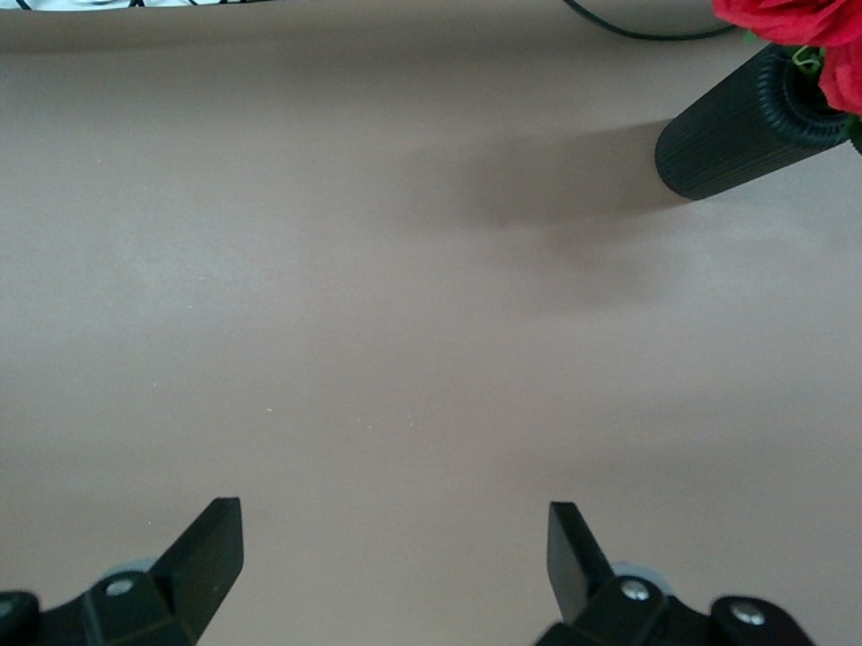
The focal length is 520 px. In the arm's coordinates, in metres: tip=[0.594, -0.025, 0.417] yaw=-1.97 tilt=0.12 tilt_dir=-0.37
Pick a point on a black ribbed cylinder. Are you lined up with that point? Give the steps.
Black ribbed cylinder: pixel (752, 127)
Going straight down, the gripper lands at: (422, 378)
Gap right in the picture ≈ 0.267 m
Gap up in the picture ≈ 0.216 m
Picture right, in the arm's axes = (cos(yaw), sin(yaw)) = (cos(-1.97), sin(-1.97)) = (-0.389, -0.921)
Picture up, in the arm's axes = (-sin(yaw), cos(yaw)) = (0.921, -0.389)
Move = gap right × picture right + gap up × picture up = 0.267 × (-0.389, -0.921) + 0.216 × (0.921, -0.389) = (0.095, -0.330) m
New position = tip + move = (0.594, -0.025) + (0.095, -0.330) = (0.689, -0.355) m
Length of the move = √(0.095² + (-0.330)²) = 0.343 m
Lined up (within 0.02 m)? 0.343 ≥ 0.02, so no
